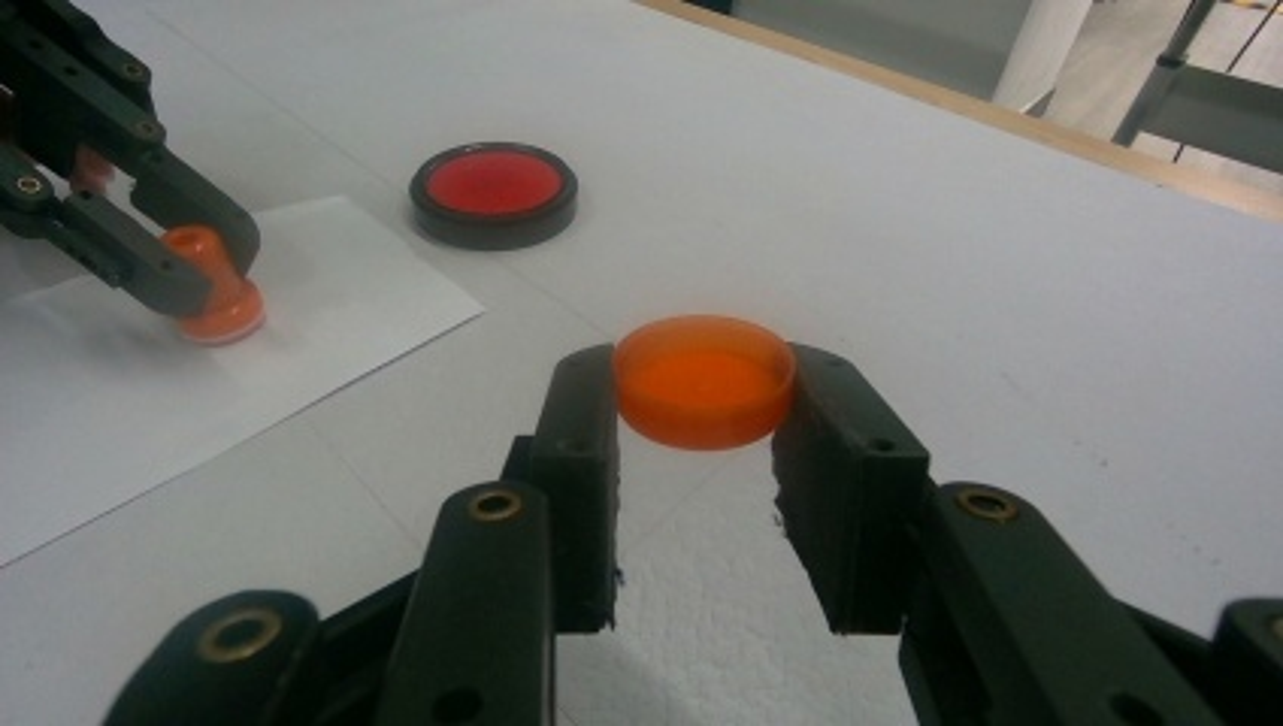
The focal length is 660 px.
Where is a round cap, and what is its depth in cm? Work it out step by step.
Position in the image: (491, 189)
Endpoints: (410, 196), (576, 196)
Size in pixels = 576 − 410 = 166 px
Actual size ≈ 6.6 cm
Depth = focal length × actual size / size in pixels = 660 × 6.6 / 166 = 26.2 cm
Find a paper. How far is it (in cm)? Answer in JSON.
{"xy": [125, 400], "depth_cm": 19.1}
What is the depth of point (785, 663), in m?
0.148
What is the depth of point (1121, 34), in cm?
260.9
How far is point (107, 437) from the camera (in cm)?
18.2
